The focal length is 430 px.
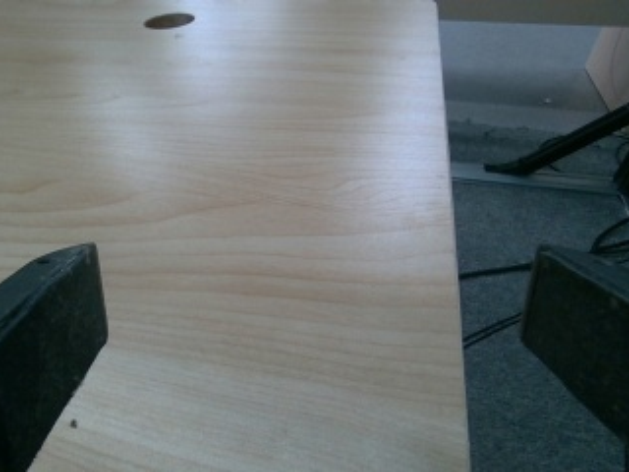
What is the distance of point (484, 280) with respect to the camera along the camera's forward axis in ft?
3.55

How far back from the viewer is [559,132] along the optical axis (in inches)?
59.53

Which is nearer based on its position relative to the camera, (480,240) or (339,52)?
(339,52)

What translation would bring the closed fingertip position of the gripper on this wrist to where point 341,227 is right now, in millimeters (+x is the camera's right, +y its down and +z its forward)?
(12, -10, 75)

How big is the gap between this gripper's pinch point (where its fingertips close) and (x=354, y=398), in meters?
0.05

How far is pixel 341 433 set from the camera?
12.5 cm

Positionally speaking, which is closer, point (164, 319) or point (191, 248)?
point (164, 319)

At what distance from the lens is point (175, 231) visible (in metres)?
0.19

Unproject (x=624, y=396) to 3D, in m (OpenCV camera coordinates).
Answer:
(0.049, 0.025, 0.072)

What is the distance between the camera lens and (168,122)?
0.842ft

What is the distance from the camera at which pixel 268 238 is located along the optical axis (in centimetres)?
18.2

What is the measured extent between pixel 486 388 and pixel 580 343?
0.91m

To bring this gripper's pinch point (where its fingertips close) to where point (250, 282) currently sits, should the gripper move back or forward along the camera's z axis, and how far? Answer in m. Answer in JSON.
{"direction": "forward", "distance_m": 0.052}

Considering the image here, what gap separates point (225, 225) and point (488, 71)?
1.98 metres

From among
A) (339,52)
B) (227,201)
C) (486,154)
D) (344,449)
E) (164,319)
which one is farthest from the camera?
(486,154)

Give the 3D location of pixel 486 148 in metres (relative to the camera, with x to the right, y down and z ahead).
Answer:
(0.561, -0.288, 1.452)

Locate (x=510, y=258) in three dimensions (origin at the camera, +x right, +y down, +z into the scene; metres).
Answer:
(0.487, 0.057, 1.114)

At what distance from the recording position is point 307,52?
333 millimetres

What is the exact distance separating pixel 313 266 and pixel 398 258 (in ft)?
0.11

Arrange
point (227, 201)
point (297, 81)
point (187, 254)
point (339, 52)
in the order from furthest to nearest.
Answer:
1. point (339, 52)
2. point (297, 81)
3. point (227, 201)
4. point (187, 254)

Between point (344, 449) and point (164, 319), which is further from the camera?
point (164, 319)

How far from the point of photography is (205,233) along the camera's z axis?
0.607ft

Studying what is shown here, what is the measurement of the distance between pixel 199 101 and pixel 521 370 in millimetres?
883

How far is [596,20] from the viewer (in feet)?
4.38

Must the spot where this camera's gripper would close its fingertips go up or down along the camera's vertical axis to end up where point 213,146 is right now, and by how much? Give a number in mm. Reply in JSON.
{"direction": "up", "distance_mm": 57}

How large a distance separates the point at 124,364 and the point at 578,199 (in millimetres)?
1390

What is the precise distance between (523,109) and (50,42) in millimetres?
1648
